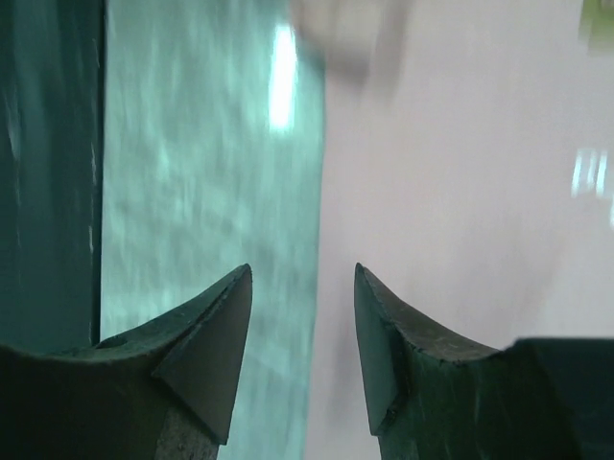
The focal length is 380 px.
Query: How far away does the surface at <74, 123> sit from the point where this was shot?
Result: 27.7 centimeters
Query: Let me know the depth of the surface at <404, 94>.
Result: 23.9 centimeters
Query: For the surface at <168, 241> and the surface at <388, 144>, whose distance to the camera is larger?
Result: the surface at <168, 241>
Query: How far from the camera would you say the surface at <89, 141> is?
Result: 27.8 centimeters
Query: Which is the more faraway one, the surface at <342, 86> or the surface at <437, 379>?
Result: the surface at <342, 86>
